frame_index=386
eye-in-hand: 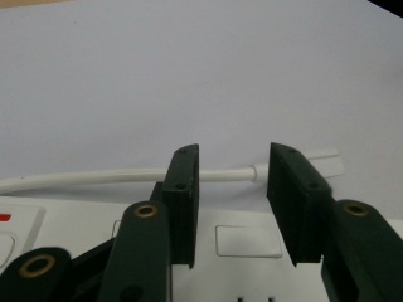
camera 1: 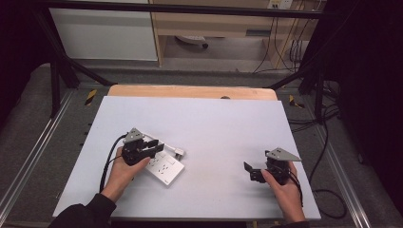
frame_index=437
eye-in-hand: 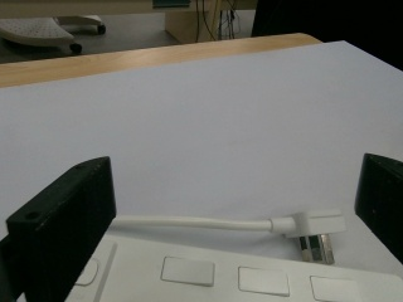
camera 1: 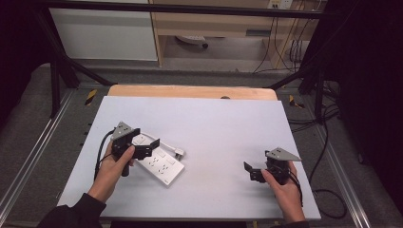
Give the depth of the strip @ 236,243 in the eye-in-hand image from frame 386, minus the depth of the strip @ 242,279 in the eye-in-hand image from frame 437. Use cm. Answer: -3.7 cm
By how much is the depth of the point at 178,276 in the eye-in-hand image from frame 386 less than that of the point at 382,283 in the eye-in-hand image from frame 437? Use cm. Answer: 5.8 cm
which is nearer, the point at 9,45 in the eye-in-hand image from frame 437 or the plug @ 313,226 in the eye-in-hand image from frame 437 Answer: The plug @ 313,226 in the eye-in-hand image from frame 437
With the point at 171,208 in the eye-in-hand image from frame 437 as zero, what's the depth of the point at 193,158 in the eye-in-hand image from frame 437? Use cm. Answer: 4.4 cm
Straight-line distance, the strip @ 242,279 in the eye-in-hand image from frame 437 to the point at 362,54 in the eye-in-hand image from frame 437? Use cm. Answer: 54.0 cm
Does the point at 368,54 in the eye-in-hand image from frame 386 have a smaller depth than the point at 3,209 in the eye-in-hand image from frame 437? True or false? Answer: False
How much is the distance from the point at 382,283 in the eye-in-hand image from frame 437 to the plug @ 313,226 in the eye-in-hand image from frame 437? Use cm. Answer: 5.1 cm
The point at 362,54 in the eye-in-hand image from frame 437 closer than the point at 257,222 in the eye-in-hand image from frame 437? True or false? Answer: False
